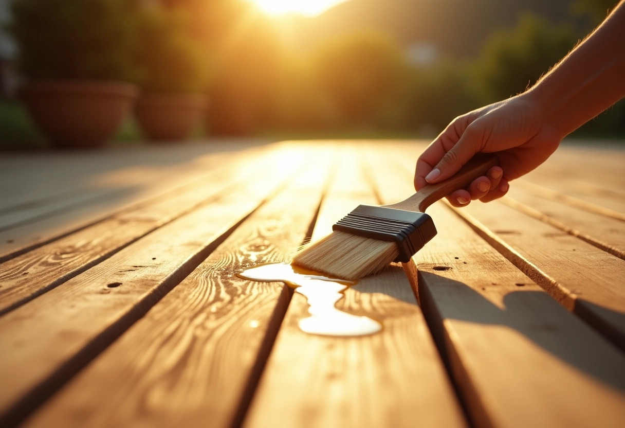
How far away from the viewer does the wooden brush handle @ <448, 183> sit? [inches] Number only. 26.3
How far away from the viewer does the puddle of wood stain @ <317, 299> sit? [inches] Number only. 20.8
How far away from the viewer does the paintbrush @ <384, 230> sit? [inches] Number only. 23.3
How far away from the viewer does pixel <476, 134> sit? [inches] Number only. 25.6
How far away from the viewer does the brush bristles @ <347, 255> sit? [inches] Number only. 23.1
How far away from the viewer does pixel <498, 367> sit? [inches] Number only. 17.0
